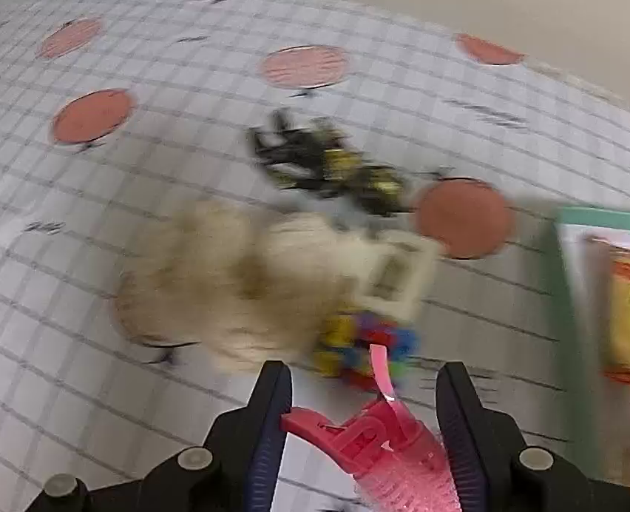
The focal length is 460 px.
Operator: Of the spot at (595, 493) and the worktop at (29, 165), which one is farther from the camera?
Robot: worktop at (29, 165)
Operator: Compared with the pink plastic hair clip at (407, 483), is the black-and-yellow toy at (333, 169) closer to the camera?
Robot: no
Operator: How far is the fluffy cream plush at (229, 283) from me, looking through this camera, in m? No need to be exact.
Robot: 0.21
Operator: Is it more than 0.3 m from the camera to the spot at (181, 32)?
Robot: yes
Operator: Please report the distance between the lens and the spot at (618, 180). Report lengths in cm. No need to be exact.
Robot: 30
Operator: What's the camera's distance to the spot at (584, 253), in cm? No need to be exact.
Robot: 26
